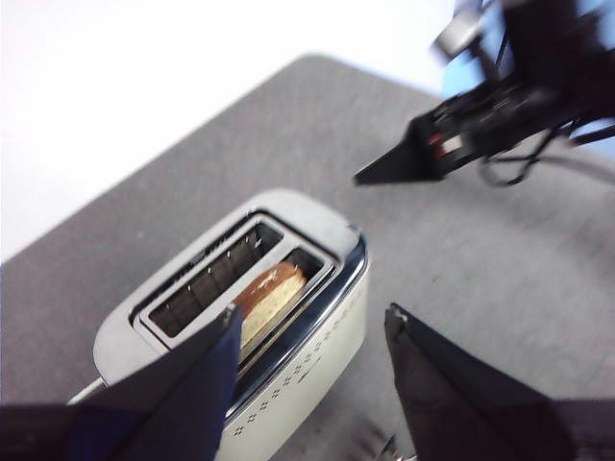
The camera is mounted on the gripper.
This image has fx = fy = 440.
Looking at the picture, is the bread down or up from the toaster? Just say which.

up

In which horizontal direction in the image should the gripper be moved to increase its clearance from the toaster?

right

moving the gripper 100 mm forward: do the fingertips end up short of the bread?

yes

